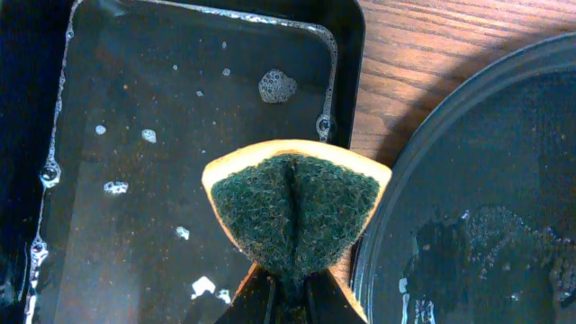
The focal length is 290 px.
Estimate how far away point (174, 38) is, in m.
0.187
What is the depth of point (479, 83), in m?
0.185
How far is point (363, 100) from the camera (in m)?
0.197
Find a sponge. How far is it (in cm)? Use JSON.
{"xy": [294, 189], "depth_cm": 8.3}
